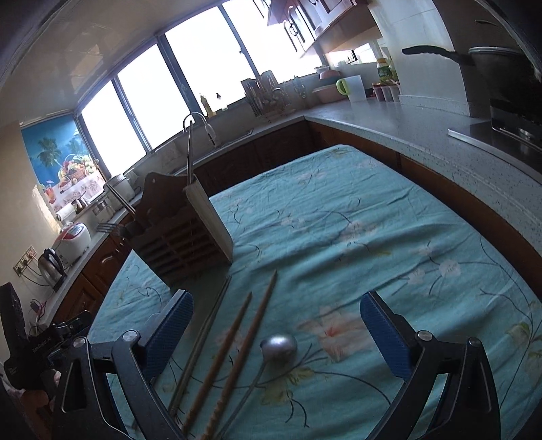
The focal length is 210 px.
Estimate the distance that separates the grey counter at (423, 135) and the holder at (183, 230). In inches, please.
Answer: 18.4 inches
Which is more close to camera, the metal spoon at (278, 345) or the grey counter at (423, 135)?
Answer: The metal spoon
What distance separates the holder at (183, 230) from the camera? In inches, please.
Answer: 11.1 inches
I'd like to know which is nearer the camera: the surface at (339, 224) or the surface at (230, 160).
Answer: The surface at (339, 224)
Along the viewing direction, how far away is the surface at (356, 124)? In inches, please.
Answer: 20.1 inches
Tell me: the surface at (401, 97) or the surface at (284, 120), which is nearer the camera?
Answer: The surface at (401, 97)
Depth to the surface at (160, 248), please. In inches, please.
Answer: 11.6 inches
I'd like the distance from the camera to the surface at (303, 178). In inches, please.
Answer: 18.5 inches
